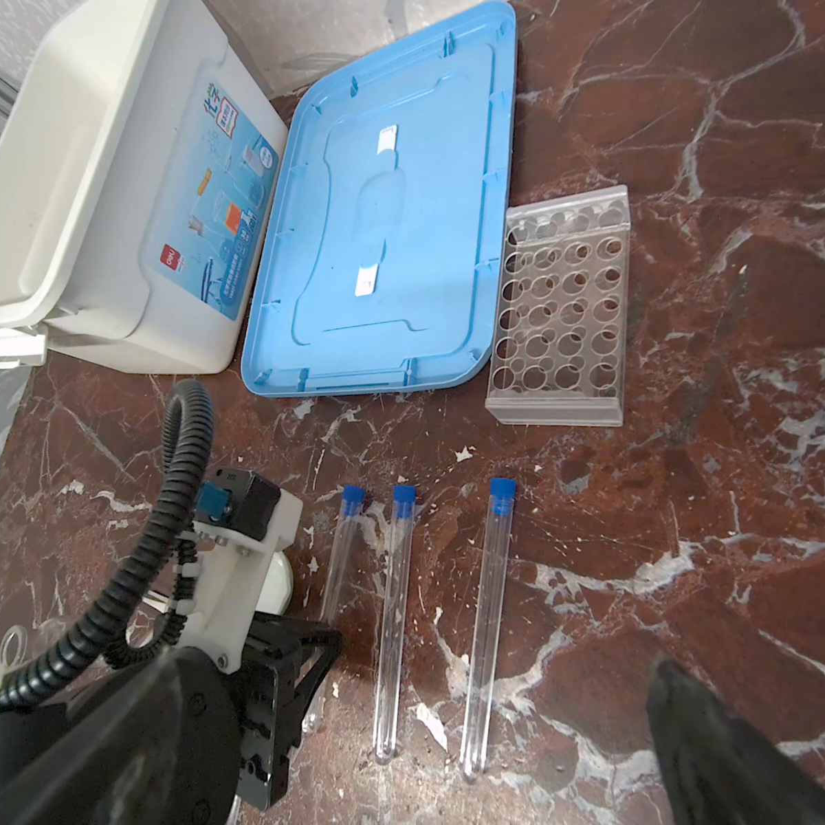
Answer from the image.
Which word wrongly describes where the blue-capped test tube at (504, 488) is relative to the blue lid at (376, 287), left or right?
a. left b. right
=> a
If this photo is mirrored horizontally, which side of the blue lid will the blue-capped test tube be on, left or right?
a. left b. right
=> a
